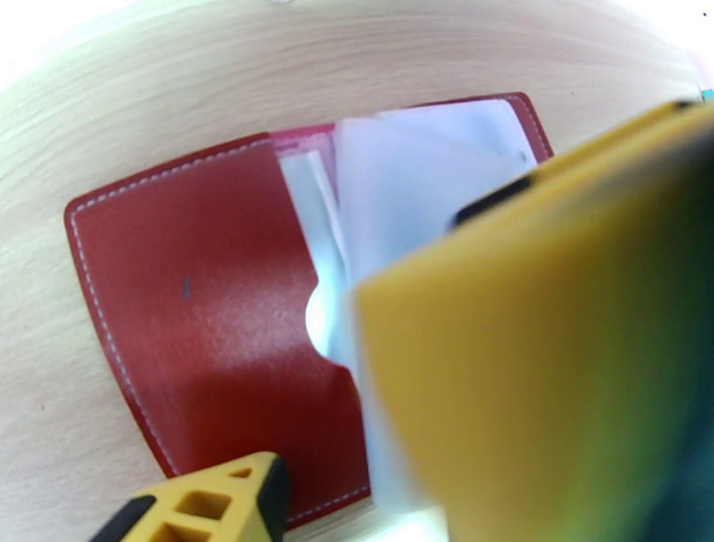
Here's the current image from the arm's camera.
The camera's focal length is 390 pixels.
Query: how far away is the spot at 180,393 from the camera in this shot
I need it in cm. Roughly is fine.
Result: About 9 cm.
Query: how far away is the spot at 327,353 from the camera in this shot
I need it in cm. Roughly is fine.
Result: About 10 cm.
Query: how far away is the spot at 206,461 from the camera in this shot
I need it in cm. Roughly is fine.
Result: About 9 cm.
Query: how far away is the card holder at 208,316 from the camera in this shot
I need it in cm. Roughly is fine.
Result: About 9 cm.
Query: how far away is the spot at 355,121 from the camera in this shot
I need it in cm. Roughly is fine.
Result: About 11 cm.
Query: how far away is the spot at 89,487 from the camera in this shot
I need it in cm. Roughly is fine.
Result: About 8 cm.
